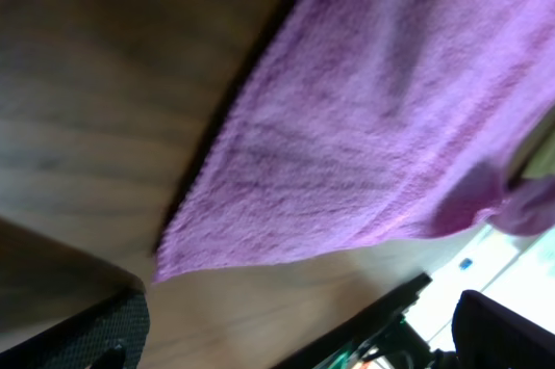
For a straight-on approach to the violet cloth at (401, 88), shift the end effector 3.6 cm to the right and 5.2 cm up.
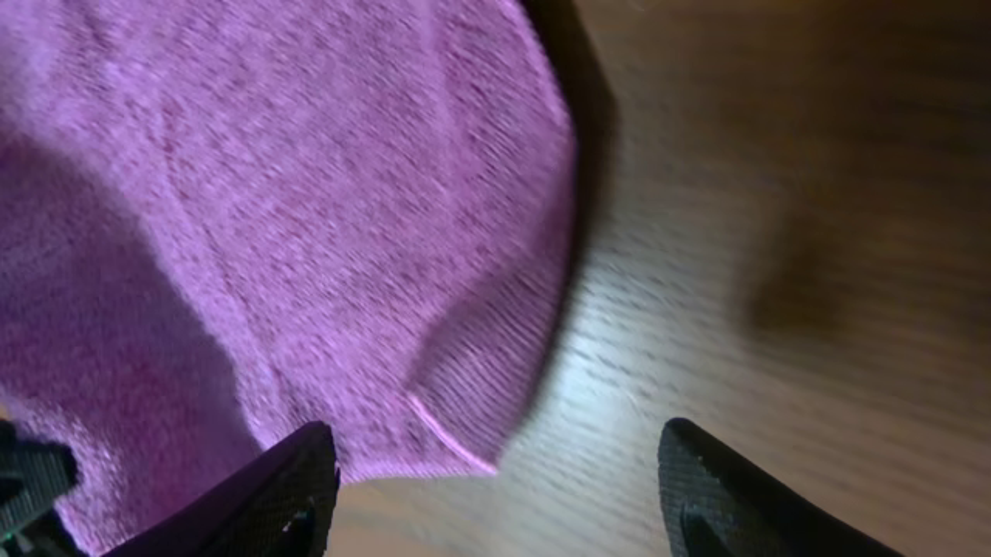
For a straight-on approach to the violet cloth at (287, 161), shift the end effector 6.1 cm to the left and 4.0 cm up.
